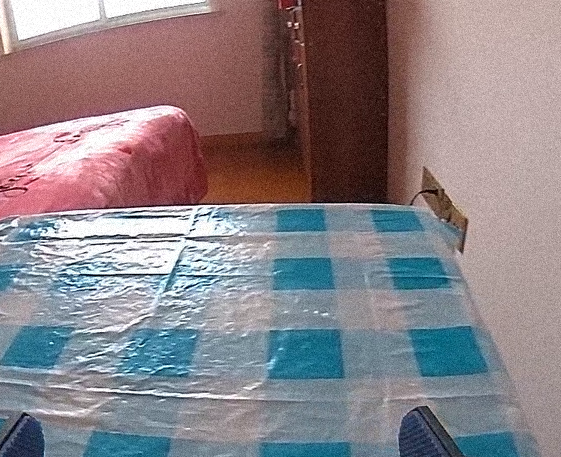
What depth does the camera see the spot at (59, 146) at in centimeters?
143

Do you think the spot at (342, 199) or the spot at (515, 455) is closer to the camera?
spot at (515, 455)

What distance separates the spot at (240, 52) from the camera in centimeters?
263

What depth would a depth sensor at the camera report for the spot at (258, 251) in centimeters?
48

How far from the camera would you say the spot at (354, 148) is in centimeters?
177

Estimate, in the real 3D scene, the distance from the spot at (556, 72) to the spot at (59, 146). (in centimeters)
144

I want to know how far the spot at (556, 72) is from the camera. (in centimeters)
58

